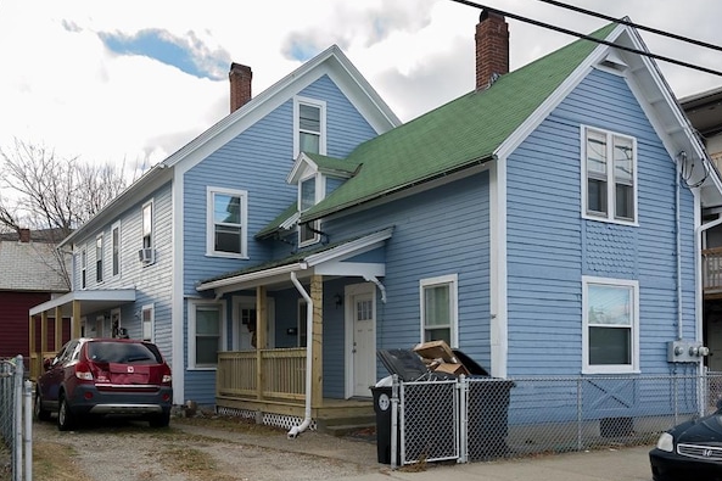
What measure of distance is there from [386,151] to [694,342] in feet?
25.1

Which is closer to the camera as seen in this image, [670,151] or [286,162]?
[670,151]

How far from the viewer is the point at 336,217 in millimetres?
17409

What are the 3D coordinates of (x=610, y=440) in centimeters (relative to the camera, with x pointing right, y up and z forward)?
(409, -328, 1353)

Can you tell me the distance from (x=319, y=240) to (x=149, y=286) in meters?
5.85

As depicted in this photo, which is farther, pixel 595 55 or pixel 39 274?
pixel 39 274

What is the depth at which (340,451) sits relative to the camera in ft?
40.4

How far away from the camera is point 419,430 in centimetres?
1072

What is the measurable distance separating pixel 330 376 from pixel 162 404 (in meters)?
4.24

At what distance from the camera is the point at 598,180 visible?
14845 mm

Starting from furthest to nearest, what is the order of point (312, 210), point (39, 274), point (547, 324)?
point (39, 274), point (312, 210), point (547, 324)

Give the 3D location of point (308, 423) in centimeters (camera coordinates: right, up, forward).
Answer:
(-90, -315, 1429)

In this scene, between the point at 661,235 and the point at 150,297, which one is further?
the point at 150,297

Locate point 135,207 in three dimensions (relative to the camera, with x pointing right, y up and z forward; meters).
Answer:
(-6.21, 0.91, 22.84)

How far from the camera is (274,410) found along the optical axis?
1572cm

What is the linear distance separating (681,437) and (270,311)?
12.3 meters

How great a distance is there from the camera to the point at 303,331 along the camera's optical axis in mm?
19066

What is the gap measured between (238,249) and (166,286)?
1943 millimetres

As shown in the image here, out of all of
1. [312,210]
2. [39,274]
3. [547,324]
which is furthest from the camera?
[39,274]

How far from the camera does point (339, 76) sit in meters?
22.1

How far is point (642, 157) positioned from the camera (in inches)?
611

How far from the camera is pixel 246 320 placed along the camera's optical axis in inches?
796

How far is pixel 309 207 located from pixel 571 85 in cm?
699
